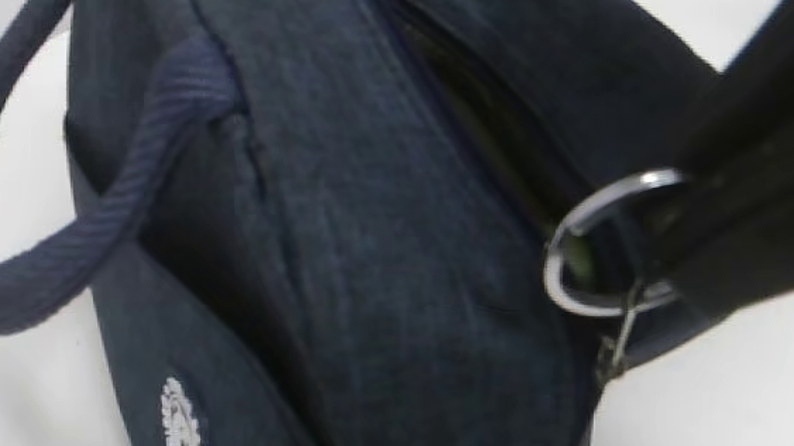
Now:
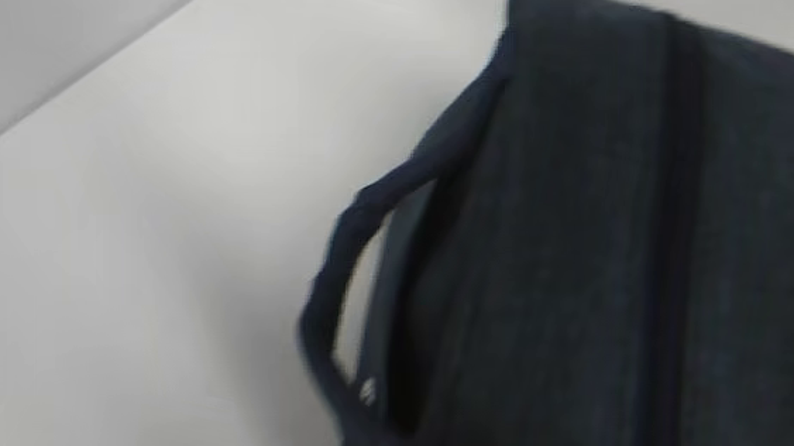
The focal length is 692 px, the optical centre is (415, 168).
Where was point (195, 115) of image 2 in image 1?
out of view
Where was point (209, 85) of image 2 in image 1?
out of view
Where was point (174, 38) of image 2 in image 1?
out of view
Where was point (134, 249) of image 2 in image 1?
out of view
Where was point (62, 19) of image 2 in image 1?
out of view
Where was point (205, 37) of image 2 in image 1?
out of view
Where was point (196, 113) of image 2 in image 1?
out of view
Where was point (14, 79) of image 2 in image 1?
out of view
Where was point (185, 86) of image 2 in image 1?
out of view
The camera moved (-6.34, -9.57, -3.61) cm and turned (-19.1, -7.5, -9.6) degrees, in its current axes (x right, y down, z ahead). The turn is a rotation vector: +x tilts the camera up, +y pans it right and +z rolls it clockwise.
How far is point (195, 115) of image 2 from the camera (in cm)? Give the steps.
Match in image 1: out of view, so can't triangulate
Estimated depth ≈ 35.4 cm
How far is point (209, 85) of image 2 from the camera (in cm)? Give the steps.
Match in image 1: out of view, so can't triangulate
Estimated depth ≈ 36.3 cm
